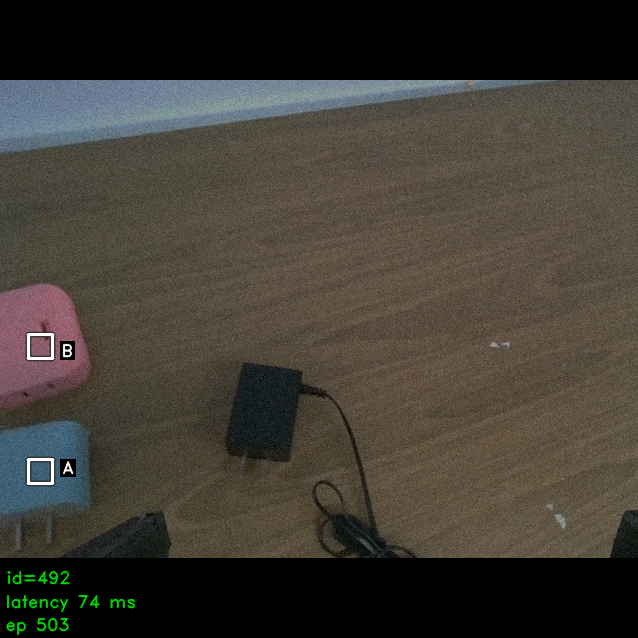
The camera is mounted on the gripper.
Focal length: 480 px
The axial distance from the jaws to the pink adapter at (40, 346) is 170mm.
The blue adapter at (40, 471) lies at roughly 222mm from the camera.
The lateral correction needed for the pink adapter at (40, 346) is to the left.
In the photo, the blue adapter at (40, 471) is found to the left of the gripper.
